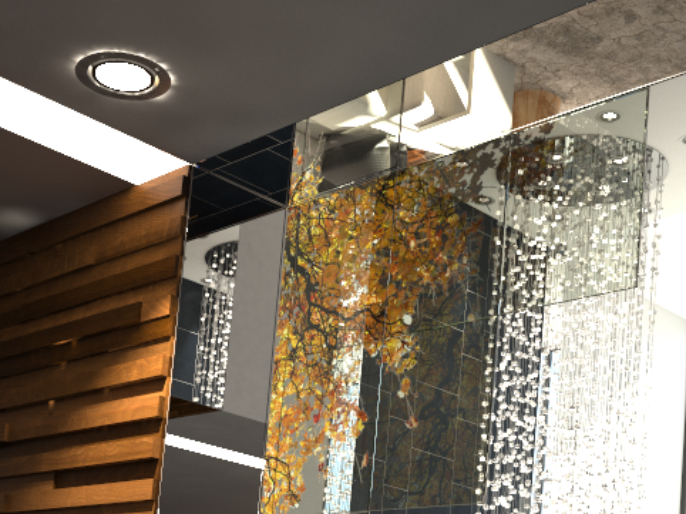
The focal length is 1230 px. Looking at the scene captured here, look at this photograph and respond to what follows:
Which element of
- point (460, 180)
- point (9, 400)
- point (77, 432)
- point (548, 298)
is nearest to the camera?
point (77, 432)

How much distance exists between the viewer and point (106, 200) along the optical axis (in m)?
3.13

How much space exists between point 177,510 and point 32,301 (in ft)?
2.80

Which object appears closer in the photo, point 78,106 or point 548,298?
point 78,106

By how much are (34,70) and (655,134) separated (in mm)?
7732

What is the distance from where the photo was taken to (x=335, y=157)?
2851 mm

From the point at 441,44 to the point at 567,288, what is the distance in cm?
140

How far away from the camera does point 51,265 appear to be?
3.21 m

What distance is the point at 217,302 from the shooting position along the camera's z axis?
2.90m

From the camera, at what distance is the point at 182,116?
107 inches

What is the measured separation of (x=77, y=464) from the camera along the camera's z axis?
2.86 m

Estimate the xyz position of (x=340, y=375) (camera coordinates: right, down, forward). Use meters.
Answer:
(0.00, 0.39, 4.15)

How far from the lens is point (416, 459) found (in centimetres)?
380

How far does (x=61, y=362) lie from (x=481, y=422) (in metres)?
1.29

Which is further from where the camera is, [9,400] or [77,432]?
[9,400]

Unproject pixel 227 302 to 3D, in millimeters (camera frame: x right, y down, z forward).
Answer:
(-271, 104, 2924)

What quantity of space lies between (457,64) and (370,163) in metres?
0.46

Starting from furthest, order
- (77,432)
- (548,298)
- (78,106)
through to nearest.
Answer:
1. (548,298)
2. (77,432)
3. (78,106)

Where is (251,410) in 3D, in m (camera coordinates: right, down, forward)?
(-0.21, 0.36, 2.91)

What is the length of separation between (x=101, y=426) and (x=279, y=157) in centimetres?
73

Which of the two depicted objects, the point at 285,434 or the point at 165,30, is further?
the point at 285,434

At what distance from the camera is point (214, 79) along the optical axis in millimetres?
2555

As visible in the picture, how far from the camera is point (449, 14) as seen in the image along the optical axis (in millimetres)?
2303
